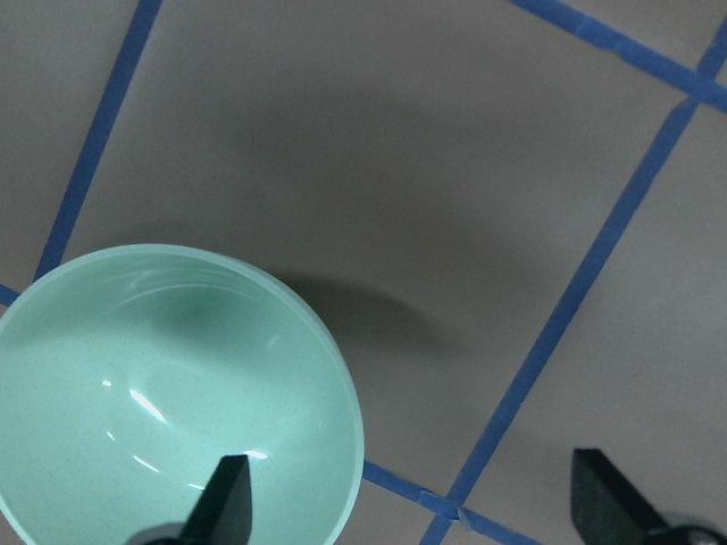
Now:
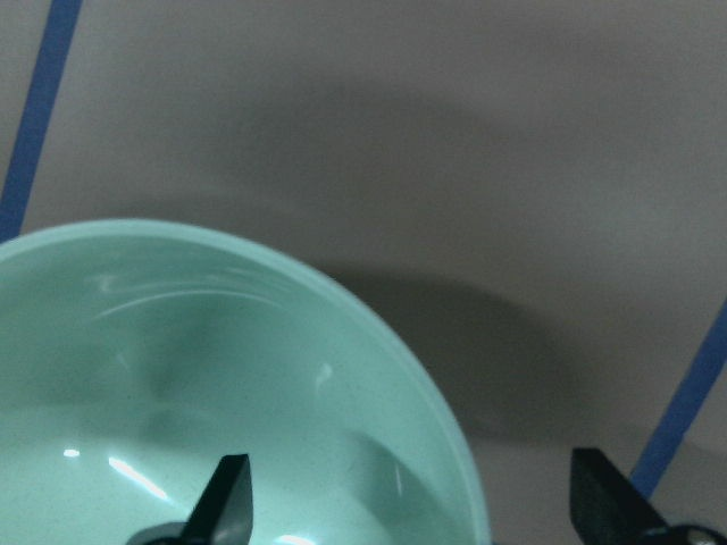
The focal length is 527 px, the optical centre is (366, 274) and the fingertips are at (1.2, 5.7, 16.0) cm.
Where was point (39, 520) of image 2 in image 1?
[78, 431]
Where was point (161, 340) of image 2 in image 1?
[167, 315]
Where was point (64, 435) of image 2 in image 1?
[97, 376]
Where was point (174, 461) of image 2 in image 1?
[172, 399]
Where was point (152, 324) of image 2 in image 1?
[162, 305]
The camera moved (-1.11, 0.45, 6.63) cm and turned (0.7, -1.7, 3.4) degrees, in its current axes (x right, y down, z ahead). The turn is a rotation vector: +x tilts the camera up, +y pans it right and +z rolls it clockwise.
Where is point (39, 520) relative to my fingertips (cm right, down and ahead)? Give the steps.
Match in image 1: (78, 431)
Lens distortion: small
Corrected for the turn = (78, 431) rotated by (-0.7, 1.7, -3.4) degrees = (107, 452)
Shift in x = 107 - 39 = 68 px
Pixels from centre = 107 - 366 = -259 px
Depth = (focal length * move right - pixels from centre * move ahead) / shift = (527 * (-1.11) - (-259) * 6.63) / 68 = (-584.97 - (-1717.17)) / 68 = 1132.2 / 68 = 16.7 cm
Right of the camera = (x - centre x) * depth / focal length = (39 - 366) * 16.7 / 527 = -10.4 cm
Down from the camera = (y - centre y) * depth / focal length = (520 - 274) * 16.7 / 527 = 7.8 cm
Offset = (right, down, depth) - fingertips = (-10.4, 7.8, 16.7) - (1.2, 5.7, 16.0) = (-11.6, 2.1, 0.7) cm
Is that point where the fingertips would close? no
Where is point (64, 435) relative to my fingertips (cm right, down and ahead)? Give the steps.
Match in image 1: (97, 376)
Lens distortion: small
Corrected for the turn = (97, 376) rotated by (-0.7, 1.7, -3.4) degrees = (122, 396)
Shift in x = 122 - 64 = 58 px
Pixels from centre = 122 - 366 = -244 px
Depth = (focal length * move right - pixels from centre * move ahead) / shift = (527 * (-1.11) - (-244) * 6.63) / 58 = (-584.97 - (-1617.72)) / 58 = 1032.75 / 58 = 17.8 cm
Right of the camera = (x - centre x) * depth / focal length = (64 - 366) * 17.8 / 527 = -10.2 cm
Down from the camera = (y - centre y) * depth / focal length = (435 - 274) * 17.8 / 527 = 5.4 cm
Offset = (right, down, depth) - fingertips = (-10.2, 5.4, 17.8) - (1.2, 5.7, 16.0) = (-11.4, -0.3, 1.8) cm
Is that point where the fingertips would close? no
